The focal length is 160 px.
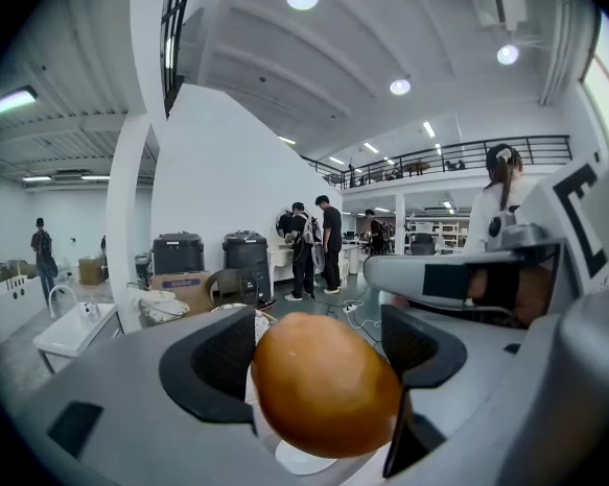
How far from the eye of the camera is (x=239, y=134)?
2.313 meters

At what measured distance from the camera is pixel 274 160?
2783 millimetres

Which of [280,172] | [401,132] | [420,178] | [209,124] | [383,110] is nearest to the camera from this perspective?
[209,124]

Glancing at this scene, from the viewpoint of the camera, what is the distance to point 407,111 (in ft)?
12.681

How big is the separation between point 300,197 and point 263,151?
1.170 m

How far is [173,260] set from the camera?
1.429 metres

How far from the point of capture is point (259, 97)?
4.437 metres

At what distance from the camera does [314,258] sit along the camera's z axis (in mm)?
2570

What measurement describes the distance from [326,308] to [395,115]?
265.48 inches

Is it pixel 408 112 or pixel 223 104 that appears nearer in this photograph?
pixel 223 104

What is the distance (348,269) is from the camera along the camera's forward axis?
398.3 cm

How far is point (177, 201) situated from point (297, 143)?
296.84 inches

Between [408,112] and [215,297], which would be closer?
[215,297]

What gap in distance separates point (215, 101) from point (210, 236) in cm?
233.1

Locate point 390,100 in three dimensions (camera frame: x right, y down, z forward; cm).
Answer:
(309.7, -527.5, 404.2)

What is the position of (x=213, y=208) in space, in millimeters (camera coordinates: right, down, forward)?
(-1426, -531, 2268)

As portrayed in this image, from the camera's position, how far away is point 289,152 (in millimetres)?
2974

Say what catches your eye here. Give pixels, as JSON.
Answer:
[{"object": "white plate", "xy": [304, 458]}, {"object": "food", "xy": [324, 385]}]
